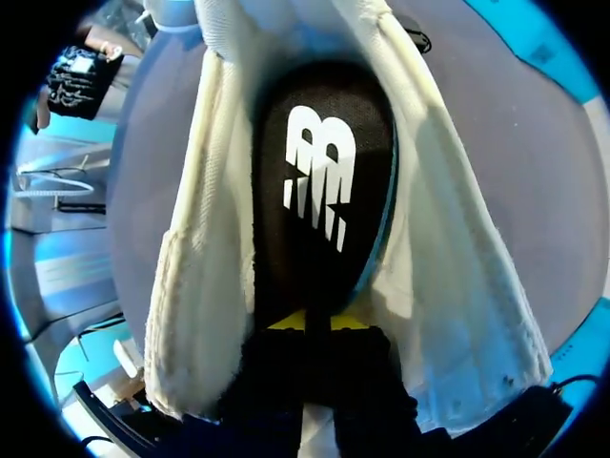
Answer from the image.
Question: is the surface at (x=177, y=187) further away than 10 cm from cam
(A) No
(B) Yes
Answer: (B) Yes

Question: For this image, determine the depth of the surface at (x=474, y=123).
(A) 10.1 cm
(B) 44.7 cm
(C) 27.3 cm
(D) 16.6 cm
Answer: (A) 10.1 cm

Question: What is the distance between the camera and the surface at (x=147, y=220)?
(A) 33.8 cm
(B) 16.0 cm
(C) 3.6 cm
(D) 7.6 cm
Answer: (B) 16.0 cm

